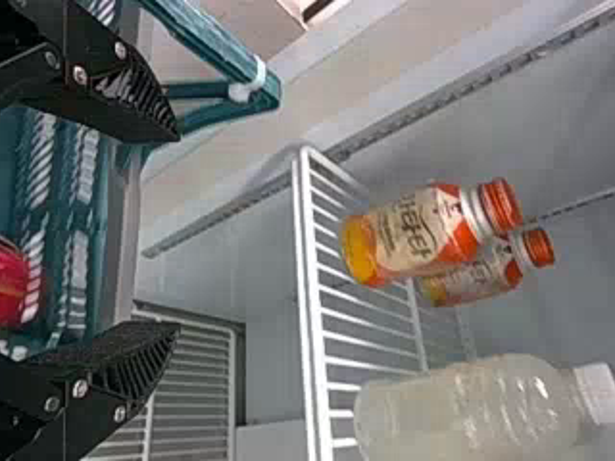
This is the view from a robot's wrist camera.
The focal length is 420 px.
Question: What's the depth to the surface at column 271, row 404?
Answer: Roughly 78.0 cm.

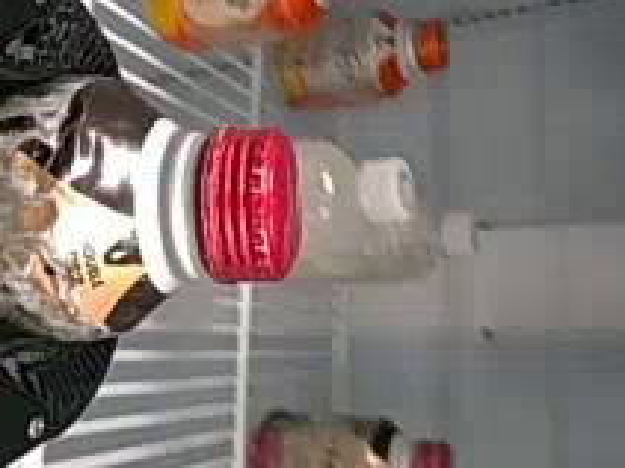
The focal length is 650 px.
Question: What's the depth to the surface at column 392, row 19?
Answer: Roughly 45.6 cm.

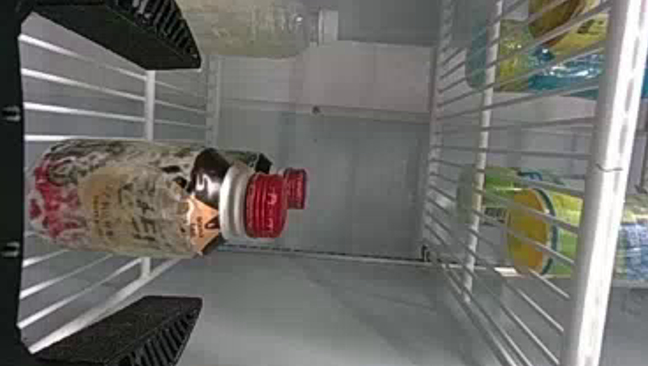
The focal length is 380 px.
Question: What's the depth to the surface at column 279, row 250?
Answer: Roughly 48.3 cm.

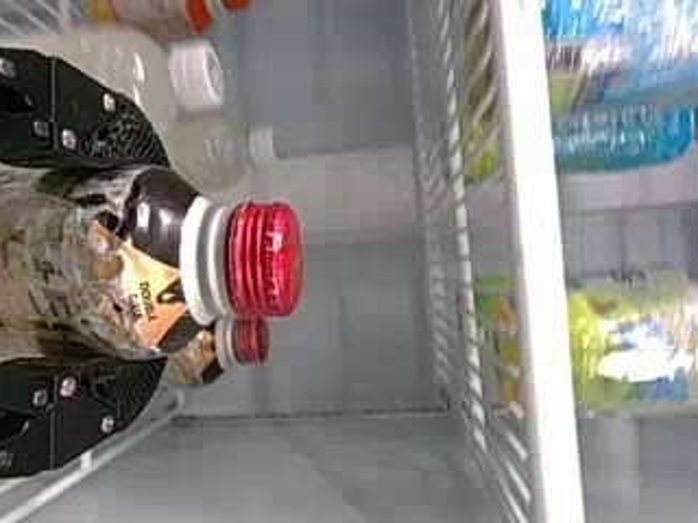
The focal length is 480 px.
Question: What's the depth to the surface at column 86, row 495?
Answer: Roughly 32.6 cm.

